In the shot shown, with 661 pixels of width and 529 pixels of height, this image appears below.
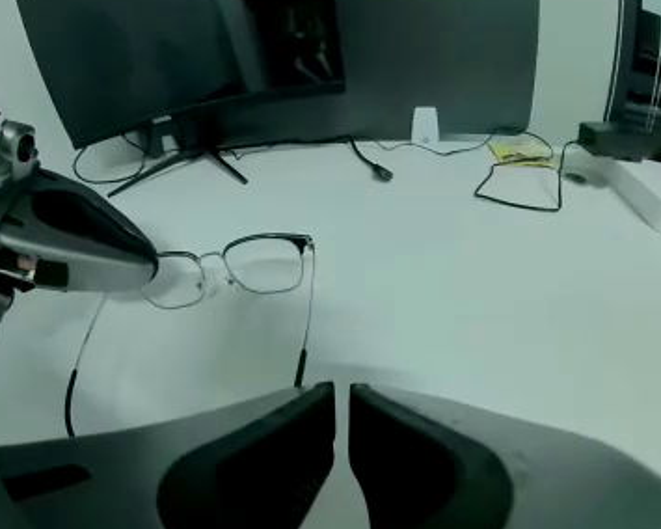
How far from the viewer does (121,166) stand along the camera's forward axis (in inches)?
23.52

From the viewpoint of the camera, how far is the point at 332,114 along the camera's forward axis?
0.43 metres

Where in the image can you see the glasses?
[233,263]

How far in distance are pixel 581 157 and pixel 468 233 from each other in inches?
11.83

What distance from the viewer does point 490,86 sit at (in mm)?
324

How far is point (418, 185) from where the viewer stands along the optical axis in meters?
0.31

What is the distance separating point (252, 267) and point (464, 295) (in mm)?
168

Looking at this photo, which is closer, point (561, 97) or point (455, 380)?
point (455, 380)

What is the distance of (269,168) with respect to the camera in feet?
1.36

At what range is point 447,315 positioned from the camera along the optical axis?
169 mm

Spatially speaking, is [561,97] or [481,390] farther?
[561,97]

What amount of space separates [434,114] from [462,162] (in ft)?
0.33

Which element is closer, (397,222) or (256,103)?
(397,222)

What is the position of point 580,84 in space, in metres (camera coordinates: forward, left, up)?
(0.294, -0.386, 0.271)

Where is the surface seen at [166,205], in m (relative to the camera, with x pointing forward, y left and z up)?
(0.373, 0.239, 0.082)

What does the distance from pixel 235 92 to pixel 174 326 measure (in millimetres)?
324

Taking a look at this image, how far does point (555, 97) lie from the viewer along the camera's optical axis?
1.044ft

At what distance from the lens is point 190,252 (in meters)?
0.27
